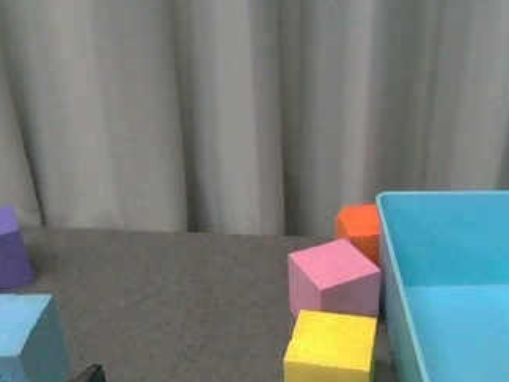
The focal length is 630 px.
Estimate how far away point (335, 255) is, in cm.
54.4
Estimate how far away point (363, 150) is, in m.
0.662
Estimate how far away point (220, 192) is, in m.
0.709
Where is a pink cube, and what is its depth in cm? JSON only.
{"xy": [333, 280], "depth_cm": 51.0}
